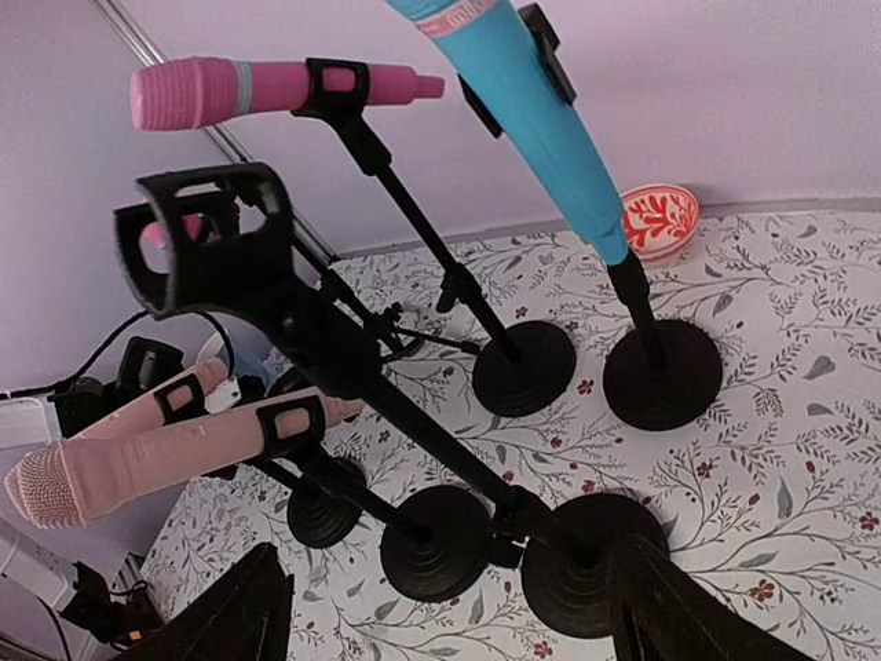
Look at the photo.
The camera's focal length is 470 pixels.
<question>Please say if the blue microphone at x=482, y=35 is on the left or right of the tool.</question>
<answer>right</answer>
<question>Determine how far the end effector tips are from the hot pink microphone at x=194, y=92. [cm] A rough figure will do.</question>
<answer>26 cm</answer>
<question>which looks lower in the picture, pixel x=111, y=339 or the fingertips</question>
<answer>the fingertips</answer>
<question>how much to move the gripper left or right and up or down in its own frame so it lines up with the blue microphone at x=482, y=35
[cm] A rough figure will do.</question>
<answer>right by 1 cm, then up by 12 cm</answer>
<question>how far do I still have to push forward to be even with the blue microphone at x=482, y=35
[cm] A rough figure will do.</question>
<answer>11 cm</answer>
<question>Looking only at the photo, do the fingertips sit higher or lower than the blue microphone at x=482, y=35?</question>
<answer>lower</answer>
